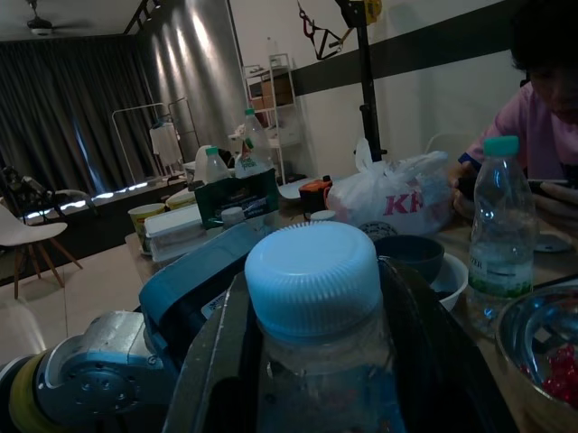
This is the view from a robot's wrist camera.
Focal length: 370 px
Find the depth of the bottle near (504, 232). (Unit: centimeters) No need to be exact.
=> Around 36 centimeters.
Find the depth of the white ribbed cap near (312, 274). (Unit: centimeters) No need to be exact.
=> Around 7 centimeters.
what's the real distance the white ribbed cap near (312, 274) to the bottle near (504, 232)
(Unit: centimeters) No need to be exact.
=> It's about 36 centimeters.
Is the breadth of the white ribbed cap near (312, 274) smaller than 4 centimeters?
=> yes
